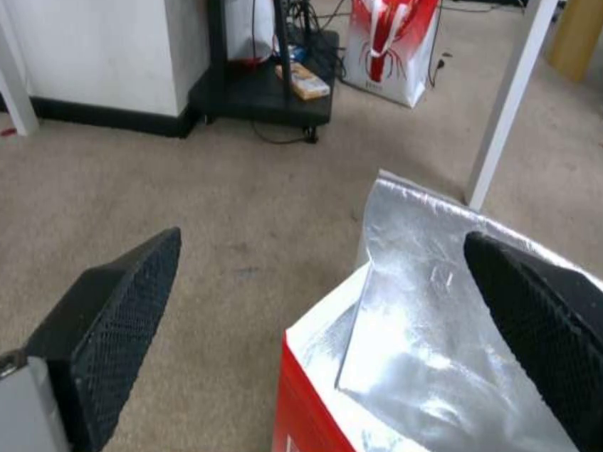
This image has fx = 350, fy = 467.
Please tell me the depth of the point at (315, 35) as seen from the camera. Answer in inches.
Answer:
55.5
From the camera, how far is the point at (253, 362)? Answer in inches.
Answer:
21.3
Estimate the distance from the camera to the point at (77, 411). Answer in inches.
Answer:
2.5
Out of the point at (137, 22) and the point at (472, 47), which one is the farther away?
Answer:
point at (472, 47)
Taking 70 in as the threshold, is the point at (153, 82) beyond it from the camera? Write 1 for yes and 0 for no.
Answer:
0
